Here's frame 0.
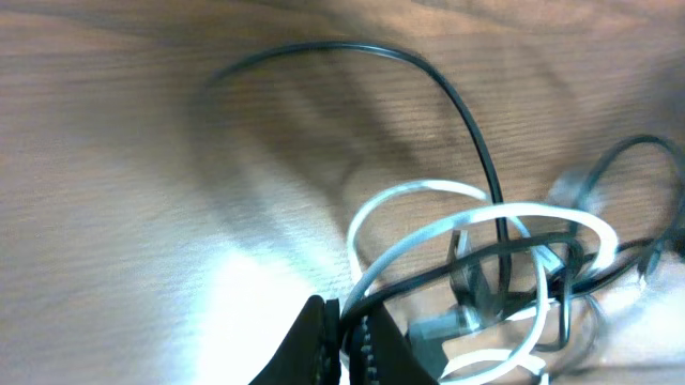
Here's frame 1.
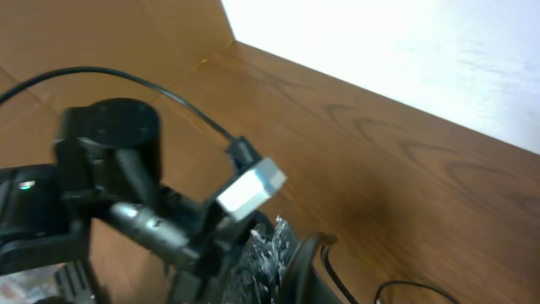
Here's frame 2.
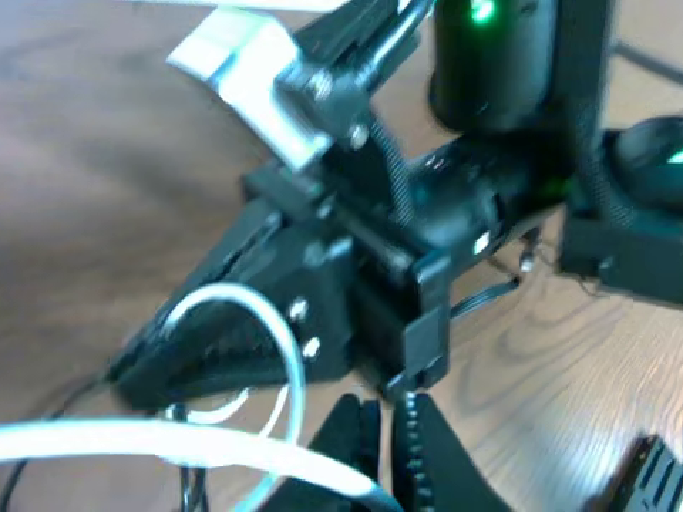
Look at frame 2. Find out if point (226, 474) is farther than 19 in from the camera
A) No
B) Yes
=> A) No
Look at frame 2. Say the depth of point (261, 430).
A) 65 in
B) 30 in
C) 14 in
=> C) 14 in
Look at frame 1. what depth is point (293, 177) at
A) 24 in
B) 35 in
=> A) 24 in
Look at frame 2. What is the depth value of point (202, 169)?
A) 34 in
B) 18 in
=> B) 18 in
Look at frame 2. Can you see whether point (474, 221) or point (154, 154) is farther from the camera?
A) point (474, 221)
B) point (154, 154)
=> B) point (154, 154)
